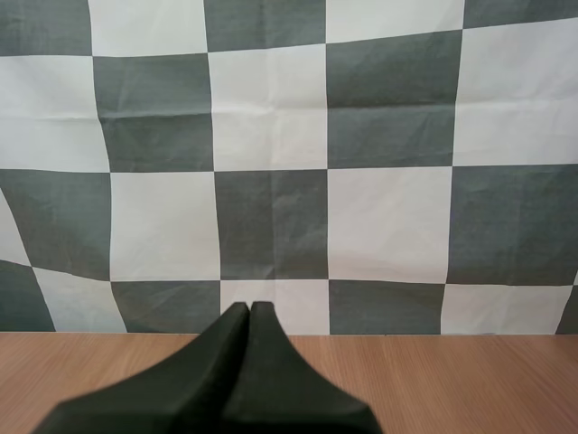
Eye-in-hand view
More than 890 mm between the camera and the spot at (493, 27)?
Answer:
no
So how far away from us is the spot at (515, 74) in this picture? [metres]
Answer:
0.403
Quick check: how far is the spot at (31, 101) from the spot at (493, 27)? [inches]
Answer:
23.5
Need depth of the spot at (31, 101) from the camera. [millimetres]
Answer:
479
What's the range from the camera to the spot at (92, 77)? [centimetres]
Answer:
46.9
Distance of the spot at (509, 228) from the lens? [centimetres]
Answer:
44.0
